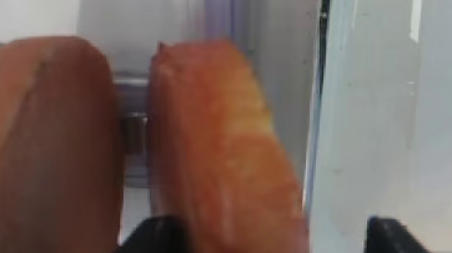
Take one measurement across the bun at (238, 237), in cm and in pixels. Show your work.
Physical size ≈ 2.0 cm
Edges: (189, 248), (305, 223)
Apparent size = √((305 - 189)² + (248 - 223)²) = 119 px
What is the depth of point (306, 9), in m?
0.167
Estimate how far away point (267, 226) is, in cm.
9.3
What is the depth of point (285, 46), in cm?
17.3
